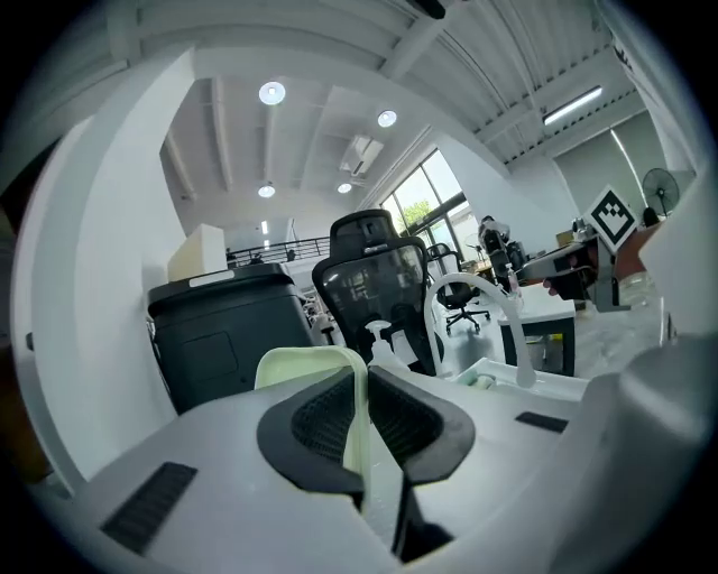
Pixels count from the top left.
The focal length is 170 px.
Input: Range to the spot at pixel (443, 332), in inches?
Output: It's about 92.4 in away.
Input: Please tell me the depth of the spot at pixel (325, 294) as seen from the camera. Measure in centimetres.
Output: I'd say 67.6 cm.
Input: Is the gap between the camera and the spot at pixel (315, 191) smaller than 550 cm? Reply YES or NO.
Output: NO
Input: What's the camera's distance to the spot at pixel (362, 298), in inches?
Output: Around 28.3 in.
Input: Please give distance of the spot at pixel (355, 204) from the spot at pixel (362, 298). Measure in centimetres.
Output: Best guess: 806.9 cm.
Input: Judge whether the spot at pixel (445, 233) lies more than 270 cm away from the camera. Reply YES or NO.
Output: YES
